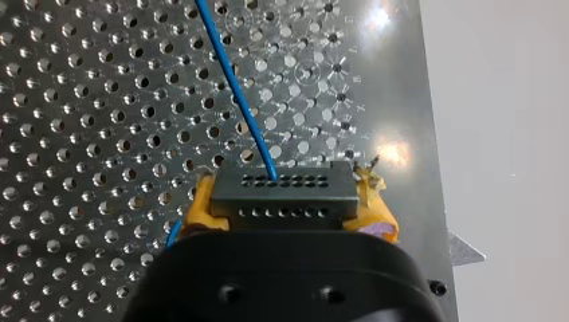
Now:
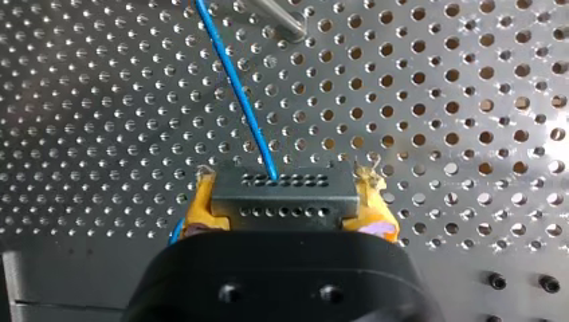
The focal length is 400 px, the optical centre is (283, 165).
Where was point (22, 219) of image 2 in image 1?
out of view
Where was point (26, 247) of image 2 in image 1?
out of view
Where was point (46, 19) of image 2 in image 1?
out of view
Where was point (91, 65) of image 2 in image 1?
out of view
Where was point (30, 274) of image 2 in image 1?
out of view
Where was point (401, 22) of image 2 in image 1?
out of view
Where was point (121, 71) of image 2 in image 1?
out of view
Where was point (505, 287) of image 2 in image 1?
out of view
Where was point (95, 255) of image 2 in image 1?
out of view
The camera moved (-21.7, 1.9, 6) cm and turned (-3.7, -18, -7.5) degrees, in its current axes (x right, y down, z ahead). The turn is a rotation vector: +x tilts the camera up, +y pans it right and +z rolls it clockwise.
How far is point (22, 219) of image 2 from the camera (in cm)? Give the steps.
In image 1: out of view, so can't triangulate
Depth ≈ 36.9 cm
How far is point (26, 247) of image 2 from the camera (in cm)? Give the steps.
In image 1: out of view, so can't triangulate
Depth ≈ 37.3 cm
